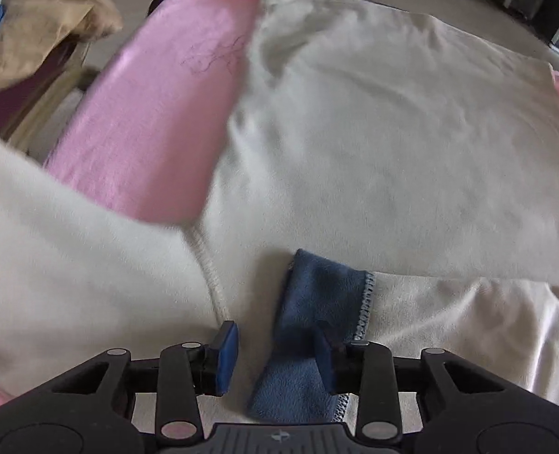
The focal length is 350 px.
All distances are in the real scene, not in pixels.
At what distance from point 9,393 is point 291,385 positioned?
15.2 centimetres

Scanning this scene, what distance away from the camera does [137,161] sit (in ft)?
0.67

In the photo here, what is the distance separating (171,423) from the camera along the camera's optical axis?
61mm

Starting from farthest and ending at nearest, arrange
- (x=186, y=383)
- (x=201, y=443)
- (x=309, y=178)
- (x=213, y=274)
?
(x=309, y=178) > (x=213, y=274) > (x=186, y=383) > (x=201, y=443)

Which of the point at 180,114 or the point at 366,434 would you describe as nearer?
the point at 366,434

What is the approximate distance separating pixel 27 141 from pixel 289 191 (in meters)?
0.20

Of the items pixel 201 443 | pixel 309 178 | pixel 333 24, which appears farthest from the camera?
pixel 333 24

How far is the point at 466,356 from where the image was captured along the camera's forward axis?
0.531 ft

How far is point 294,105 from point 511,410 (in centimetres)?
22.5

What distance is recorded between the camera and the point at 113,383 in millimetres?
72

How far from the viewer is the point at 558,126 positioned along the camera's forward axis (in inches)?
11.58

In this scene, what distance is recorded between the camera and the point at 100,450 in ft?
0.16

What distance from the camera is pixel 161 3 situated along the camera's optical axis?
0.32 meters

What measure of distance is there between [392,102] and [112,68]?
23.7 centimetres

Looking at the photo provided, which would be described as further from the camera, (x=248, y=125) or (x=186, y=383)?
(x=248, y=125)

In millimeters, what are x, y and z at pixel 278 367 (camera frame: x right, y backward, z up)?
(0, -145, -62)

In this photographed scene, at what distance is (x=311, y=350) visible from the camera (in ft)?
0.48

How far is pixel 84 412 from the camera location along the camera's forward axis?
5.8 cm

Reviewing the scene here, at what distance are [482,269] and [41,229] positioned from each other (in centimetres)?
24.8

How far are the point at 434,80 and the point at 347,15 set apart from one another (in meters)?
0.12

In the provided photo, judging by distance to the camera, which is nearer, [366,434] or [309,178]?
[366,434]

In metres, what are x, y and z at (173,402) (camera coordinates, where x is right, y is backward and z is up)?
(-0.024, -0.068, -0.039)

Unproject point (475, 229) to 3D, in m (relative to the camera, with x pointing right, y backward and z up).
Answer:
(0.131, -0.205, 0.000)
